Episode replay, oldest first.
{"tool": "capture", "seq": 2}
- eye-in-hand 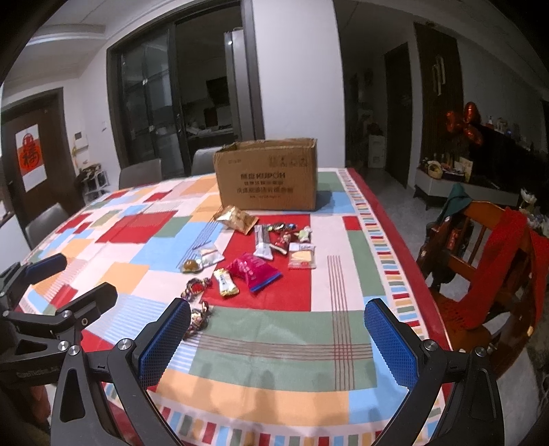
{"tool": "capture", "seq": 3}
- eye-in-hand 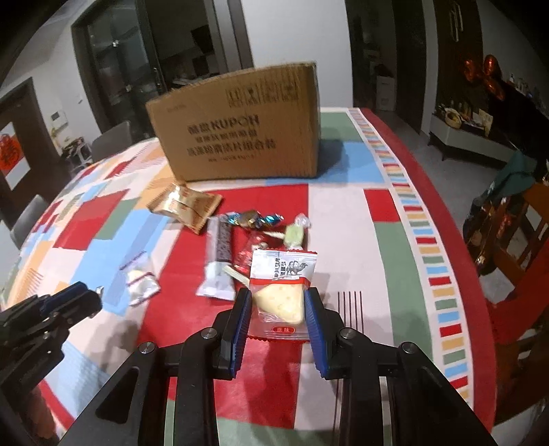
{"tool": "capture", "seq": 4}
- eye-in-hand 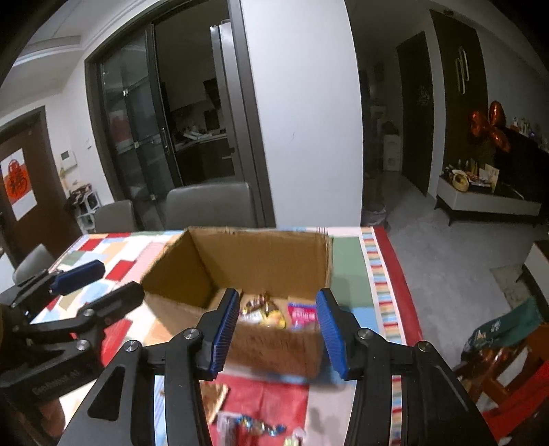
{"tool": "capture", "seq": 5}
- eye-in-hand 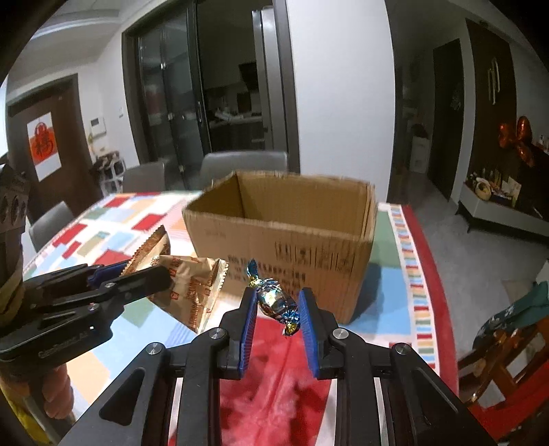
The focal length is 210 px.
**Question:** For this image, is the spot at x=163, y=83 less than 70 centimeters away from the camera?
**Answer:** no

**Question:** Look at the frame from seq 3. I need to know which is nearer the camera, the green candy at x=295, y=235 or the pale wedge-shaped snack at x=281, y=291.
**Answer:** The pale wedge-shaped snack is closer.

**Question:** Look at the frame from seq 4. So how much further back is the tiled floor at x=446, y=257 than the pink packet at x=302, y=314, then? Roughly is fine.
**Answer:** About 97 centimeters further away.

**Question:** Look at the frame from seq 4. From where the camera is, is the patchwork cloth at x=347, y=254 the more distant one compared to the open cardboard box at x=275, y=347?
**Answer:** yes

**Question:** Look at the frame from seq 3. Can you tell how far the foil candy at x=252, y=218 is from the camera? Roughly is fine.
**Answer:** It's about 22 centimeters away.

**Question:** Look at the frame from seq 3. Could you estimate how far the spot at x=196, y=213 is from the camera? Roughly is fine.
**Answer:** About 25 centimeters.

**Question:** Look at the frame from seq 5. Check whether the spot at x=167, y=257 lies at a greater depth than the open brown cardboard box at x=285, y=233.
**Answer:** no

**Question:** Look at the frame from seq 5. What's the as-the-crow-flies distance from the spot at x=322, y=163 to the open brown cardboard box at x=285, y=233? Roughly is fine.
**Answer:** Just about 121 centimeters.

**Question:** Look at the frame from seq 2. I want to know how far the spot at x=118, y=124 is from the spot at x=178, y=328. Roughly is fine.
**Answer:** ~244 centimeters

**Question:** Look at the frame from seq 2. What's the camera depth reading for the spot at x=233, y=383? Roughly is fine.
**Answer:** 18 centimeters.

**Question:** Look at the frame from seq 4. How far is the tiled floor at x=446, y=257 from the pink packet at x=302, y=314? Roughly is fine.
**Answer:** roughly 164 centimeters

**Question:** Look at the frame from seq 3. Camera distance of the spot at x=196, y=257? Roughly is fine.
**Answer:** Around 22 centimeters.

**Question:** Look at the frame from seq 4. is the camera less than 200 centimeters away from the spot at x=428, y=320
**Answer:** yes

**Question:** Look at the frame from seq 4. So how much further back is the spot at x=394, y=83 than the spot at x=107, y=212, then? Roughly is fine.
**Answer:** About 150 centimeters.

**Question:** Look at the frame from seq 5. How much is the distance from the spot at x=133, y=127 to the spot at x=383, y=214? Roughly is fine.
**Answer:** 216 centimeters

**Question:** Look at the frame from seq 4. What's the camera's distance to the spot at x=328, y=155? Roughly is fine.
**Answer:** Roughly 118 centimeters from the viewpoint.

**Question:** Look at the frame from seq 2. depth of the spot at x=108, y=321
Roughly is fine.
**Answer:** 24 centimeters, roughly.

